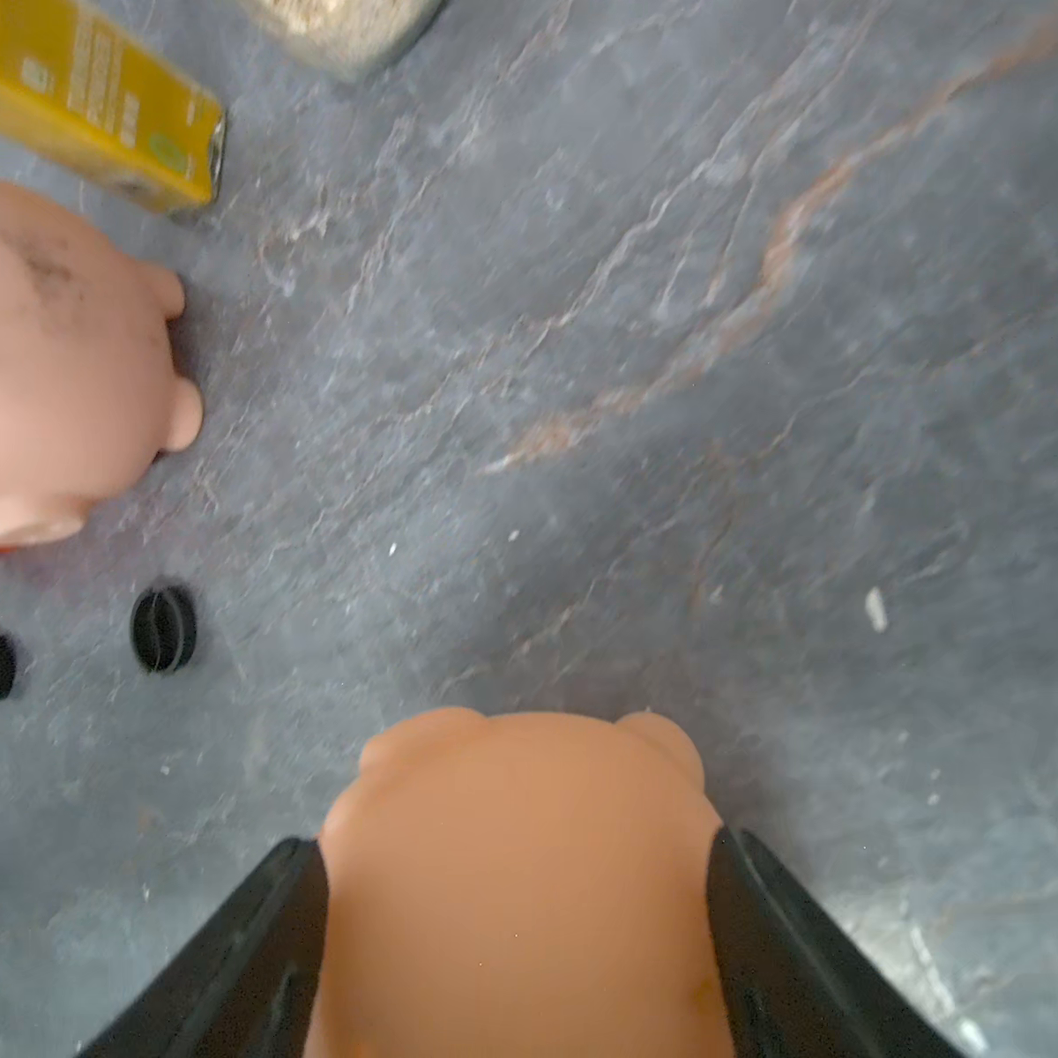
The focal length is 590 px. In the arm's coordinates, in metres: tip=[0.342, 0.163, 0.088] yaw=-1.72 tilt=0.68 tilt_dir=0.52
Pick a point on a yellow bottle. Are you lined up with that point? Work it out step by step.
Yellow bottle: at (34, 68)
Going straight down, the gripper lands at: (517, 864)
Offset right in the picture ≈ -0.173 m
Offset up in the picture ≈ 0.189 m
Picture right, in the arm's axes = (cos(yaw), sin(yaw)) = (cos(-1.72), sin(-1.72)) = (-0.149, -0.989)
Picture up, in the arm's axes = (-sin(yaw), cos(yaw)) = (0.989, -0.149)
Move = offset right · picture right + offset up · picture up = -0.173 · (-0.149, -0.989) + 0.189 · (0.989, -0.149) = (0.213, 0.143) m
Goal = tip + move = (0.342, 0.163) + (0.213, 0.143) = (0.555, 0.306) m
Length of the move = √(0.213² + 0.143²) = 0.257 m
Lined up (within 0.02 m)? 0.257 ≥ 0.02, so no
